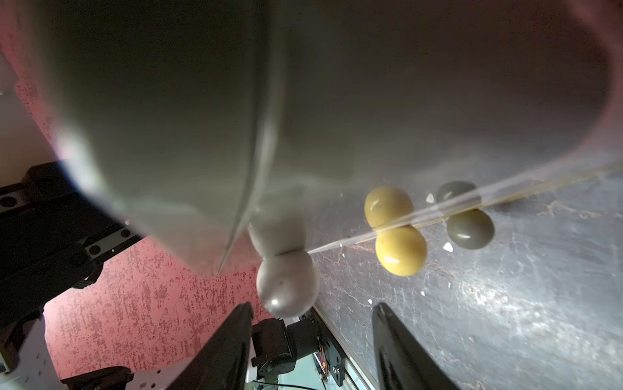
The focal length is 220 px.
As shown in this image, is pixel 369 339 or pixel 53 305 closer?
pixel 369 339

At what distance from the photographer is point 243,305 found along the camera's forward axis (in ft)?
0.295

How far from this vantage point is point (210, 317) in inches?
27.62

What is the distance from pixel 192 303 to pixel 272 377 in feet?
1.325

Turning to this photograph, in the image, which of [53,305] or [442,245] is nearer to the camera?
[442,245]

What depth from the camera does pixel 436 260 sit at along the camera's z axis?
0.223 m

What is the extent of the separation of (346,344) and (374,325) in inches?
14.51

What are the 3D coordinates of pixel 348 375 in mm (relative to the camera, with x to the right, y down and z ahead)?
(75, 312, 396)

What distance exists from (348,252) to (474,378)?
198 mm

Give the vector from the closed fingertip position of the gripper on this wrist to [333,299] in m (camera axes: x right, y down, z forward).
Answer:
(0.050, 0.146, 0.331)

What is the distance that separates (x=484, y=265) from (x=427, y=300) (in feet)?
0.255

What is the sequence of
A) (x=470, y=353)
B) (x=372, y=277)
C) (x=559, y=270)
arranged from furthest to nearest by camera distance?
(x=372, y=277), (x=470, y=353), (x=559, y=270)

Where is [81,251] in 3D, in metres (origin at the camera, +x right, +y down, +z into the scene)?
(-0.142, 0.035, 0.136)

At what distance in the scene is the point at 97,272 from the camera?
0.189 metres

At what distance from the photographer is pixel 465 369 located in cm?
20.6

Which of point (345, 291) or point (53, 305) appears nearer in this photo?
point (345, 291)

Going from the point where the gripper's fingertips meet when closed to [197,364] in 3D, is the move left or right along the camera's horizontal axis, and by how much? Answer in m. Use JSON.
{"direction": "left", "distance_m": 0.033}

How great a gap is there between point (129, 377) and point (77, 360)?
39.0cm

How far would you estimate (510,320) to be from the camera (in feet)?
0.564

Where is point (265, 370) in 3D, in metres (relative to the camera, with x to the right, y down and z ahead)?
(-0.075, 0.299, 0.390)

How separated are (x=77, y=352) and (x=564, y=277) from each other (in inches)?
36.98

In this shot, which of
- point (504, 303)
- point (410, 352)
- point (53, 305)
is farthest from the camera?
point (53, 305)

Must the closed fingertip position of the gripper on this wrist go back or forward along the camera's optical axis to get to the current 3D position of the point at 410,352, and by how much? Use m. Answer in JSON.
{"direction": "back", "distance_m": 0.029}

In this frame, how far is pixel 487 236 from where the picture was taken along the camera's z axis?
15.1cm

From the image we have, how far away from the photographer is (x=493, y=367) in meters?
0.185

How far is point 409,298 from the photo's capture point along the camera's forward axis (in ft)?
0.851

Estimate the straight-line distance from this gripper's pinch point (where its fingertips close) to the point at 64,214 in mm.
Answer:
165
